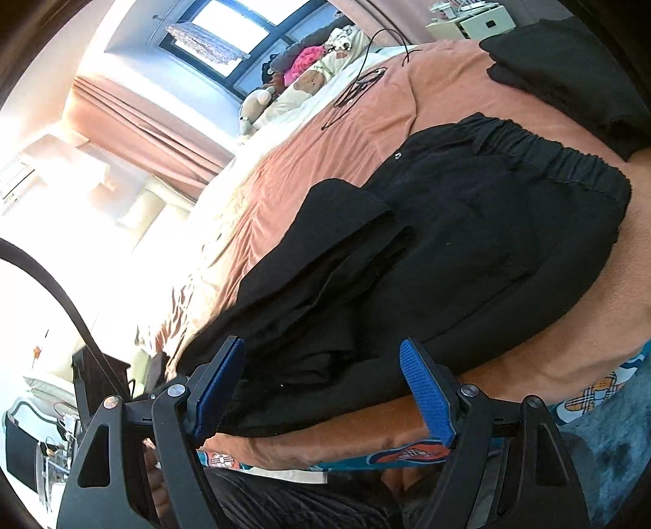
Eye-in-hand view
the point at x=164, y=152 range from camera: 1.46 metres.
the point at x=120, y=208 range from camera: 1.34 metres.
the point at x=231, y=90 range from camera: 1.94 metres.
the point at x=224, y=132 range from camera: 1.50 metres.
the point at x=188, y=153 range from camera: 1.49 metres.
